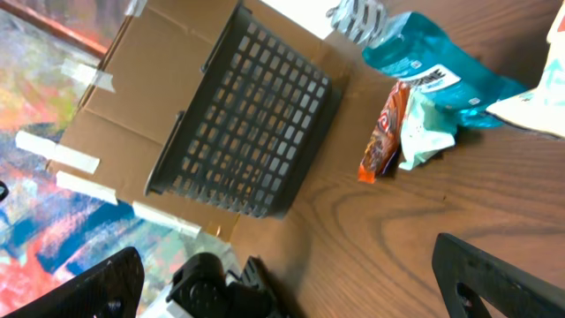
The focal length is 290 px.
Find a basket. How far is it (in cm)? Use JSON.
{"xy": [247, 115], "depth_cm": 53.9}
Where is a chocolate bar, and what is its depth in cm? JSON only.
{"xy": [380, 137], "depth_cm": 35.1}
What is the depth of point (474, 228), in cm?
22.6
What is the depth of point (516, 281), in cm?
6.3
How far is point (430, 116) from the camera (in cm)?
27.0
